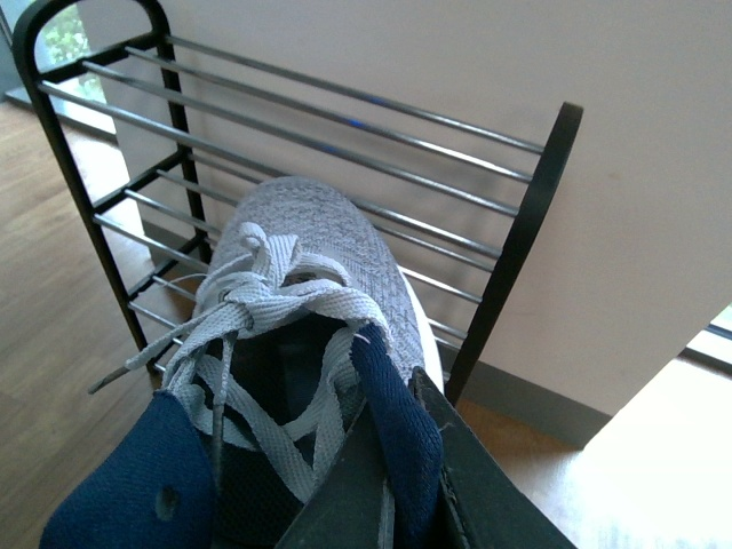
camera depth of point (14, 188): 44.0 inches
point (211, 364) distance to camera: 4.4 inches
distance from camera to point (566, 49): 14.5 inches
point (689, 501) range from camera: 27.9 inches
point (484, 312) z distance from camera: 12.3 inches
distance point (626, 520) to point (566, 49): 26.4 inches
camera depth of point (626, 520): 26.6 inches
